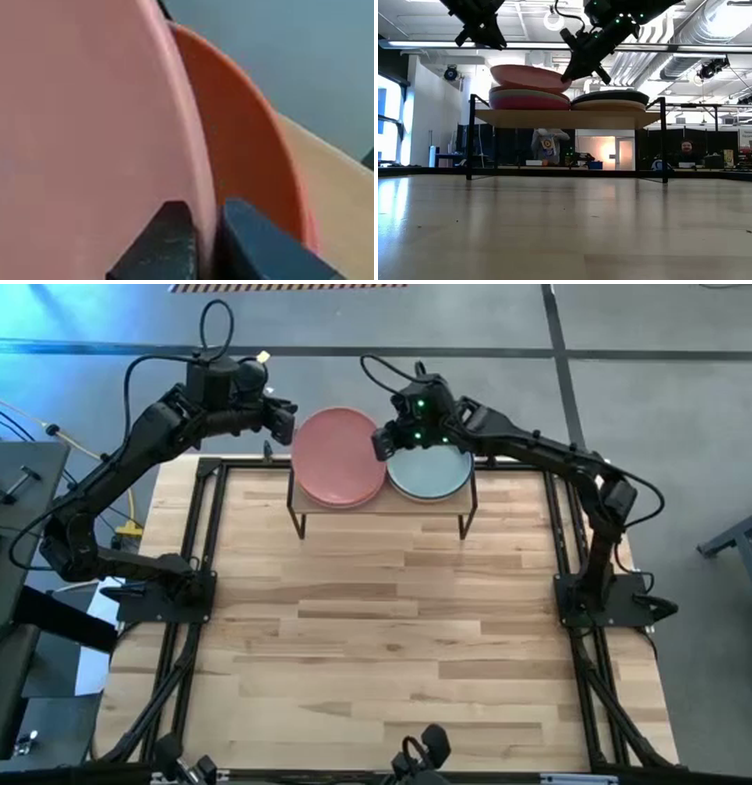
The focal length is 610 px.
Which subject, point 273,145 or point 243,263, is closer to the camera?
point 243,263

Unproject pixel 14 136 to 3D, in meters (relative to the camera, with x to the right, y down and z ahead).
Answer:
(-0.041, -0.001, 0.140)

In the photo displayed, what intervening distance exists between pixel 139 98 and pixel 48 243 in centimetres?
4.5

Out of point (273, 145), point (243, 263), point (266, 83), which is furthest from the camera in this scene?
point (266, 83)

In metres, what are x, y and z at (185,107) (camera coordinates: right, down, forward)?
(-0.001, -0.005, 0.103)

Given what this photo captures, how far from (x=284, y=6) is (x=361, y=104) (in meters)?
0.365

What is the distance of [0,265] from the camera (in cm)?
14.7

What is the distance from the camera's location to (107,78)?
12.1cm

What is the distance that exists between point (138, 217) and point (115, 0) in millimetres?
42

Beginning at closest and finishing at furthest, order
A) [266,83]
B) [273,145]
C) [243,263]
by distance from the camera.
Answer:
1. [243,263]
2. [273,145]
3. [266,83]

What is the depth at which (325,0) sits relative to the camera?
5.148ft

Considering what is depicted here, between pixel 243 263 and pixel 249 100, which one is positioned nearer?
pixel 243 263

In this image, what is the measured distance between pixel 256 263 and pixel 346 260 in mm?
307

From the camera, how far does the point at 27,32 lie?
5.14 inches

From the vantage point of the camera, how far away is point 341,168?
1.303 ft

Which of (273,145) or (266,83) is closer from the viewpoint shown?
(273,145)

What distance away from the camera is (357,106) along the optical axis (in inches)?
54.99

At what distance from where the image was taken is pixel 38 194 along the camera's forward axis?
139 mm

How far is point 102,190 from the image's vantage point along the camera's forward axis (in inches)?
5.00

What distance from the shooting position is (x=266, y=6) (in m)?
1.622

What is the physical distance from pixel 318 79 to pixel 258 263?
142.2cm

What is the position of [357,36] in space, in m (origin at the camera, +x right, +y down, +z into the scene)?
(0.408, -0.250, 1.487)
